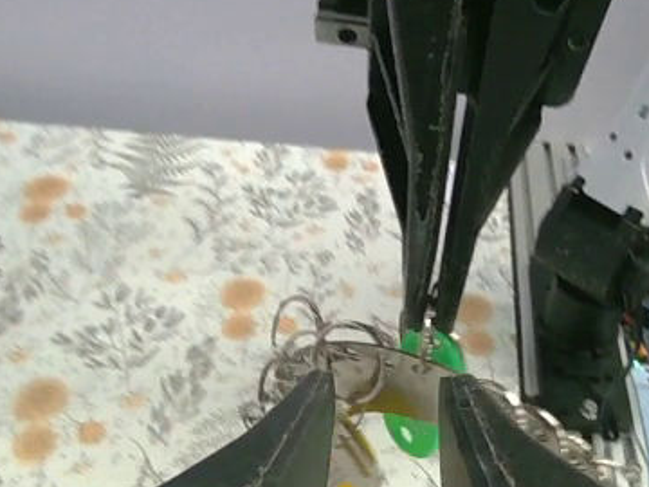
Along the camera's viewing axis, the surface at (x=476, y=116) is fifteen centimetres out.
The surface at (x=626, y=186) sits forty-seven centimetres from the camera.
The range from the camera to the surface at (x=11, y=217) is seventy-two centimetres.
